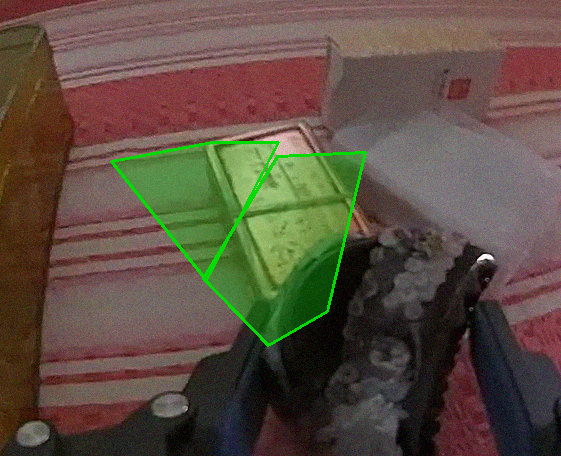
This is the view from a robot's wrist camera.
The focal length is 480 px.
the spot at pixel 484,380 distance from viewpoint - 97 mm
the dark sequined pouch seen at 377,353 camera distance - 104 mm
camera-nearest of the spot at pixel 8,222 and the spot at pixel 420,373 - the spot at pixel 420,373
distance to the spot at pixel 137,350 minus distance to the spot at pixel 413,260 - 32 mm
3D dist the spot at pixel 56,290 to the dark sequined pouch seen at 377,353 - 117 mm
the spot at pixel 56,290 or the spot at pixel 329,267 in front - the spot at pixel 329,267
